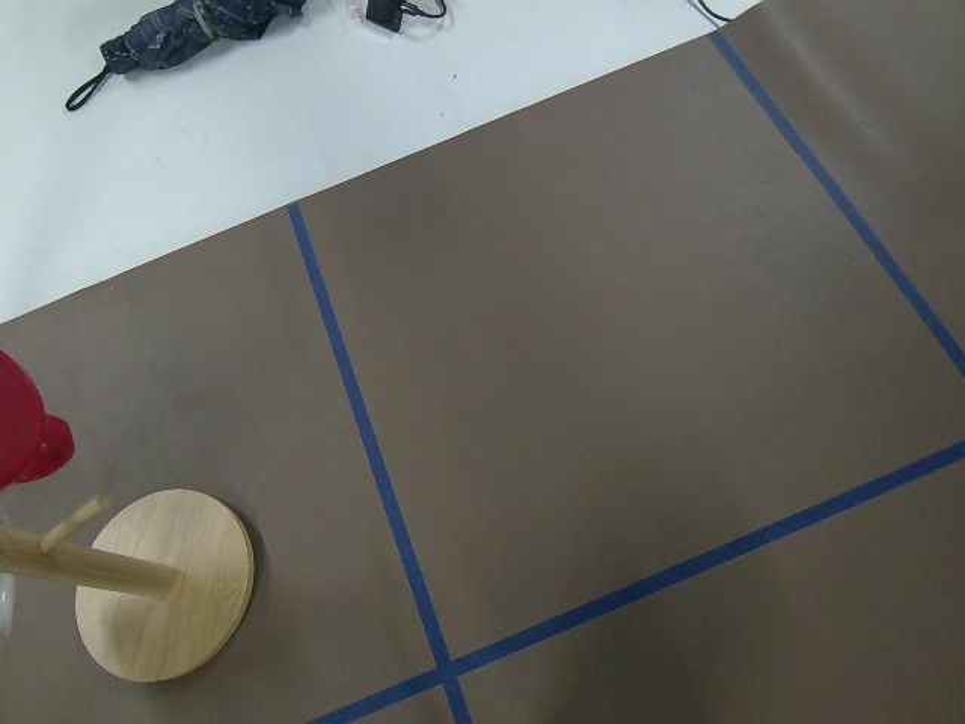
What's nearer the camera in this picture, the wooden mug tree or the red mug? The red mug.
